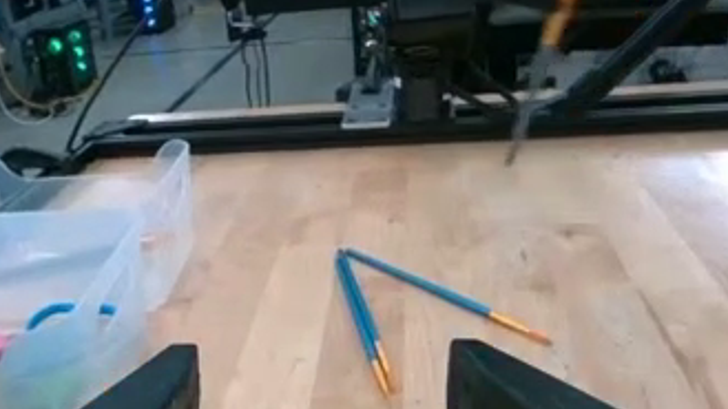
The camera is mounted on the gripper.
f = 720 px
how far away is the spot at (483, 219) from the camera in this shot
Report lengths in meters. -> 0.575 m or so.
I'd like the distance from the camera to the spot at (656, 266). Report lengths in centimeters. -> That's 49.6 cm.
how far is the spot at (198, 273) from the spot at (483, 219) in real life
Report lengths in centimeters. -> Straight line: 22.3 cm.
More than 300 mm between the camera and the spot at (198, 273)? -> Yes.
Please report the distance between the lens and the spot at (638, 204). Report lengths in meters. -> 0.587 m, roughly.
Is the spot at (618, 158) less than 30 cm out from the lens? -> No.
